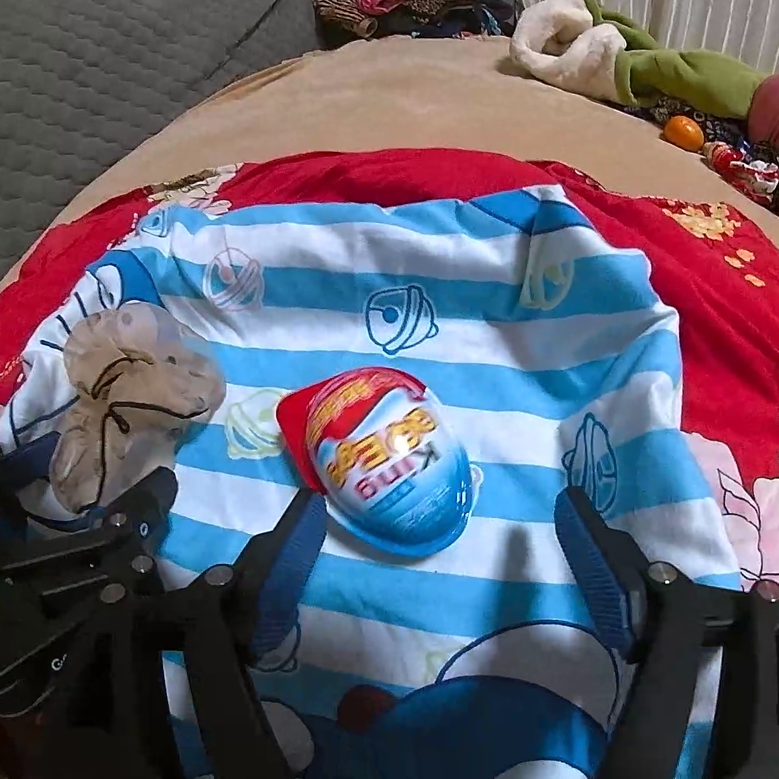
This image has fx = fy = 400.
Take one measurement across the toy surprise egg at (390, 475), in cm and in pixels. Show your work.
Real span ~ 6.6 cm
Opposite edges: (332, 377), (436, 552)
Span in the image = sqrt((436 - 332)**2 + (552 - 377)**2) = 204 px
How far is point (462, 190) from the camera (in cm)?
21.4
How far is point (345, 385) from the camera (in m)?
0.123
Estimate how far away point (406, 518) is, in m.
0.112
